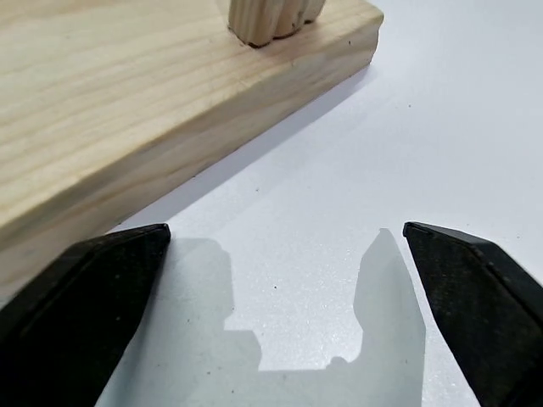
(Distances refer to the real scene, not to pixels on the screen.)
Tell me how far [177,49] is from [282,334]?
0.12m

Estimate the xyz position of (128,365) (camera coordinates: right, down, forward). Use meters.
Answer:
(-0.049, 0.048, 0.083)

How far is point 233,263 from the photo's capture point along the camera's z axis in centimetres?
10.0

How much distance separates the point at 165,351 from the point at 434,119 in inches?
6.49

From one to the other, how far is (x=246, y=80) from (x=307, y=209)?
0.06m

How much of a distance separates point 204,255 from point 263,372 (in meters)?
0.05

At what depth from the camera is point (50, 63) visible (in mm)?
93

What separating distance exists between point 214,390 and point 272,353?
21 millimetres

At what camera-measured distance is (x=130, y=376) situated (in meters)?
0.08

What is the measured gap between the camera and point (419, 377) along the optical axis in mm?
88

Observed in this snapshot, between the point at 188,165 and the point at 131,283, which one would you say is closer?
the point at 131,283

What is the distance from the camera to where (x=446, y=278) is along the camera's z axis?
0.07 m

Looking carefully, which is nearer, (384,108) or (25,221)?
(25,221)

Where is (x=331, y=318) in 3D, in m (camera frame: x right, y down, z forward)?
(0.018, 0.037, 0.095)

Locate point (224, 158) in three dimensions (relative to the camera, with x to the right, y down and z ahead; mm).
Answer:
(-27, -27, 120)

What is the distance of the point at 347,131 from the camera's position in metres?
0.13

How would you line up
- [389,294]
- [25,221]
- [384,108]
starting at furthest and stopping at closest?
[384,108] > [389,294] > [25,221]

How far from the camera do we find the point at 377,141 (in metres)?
0.13

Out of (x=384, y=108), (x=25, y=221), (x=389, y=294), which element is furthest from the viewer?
(x=384, y=108)

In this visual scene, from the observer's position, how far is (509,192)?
123mm

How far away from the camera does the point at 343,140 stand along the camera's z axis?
130mm

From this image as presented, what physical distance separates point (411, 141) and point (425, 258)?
0.247ft
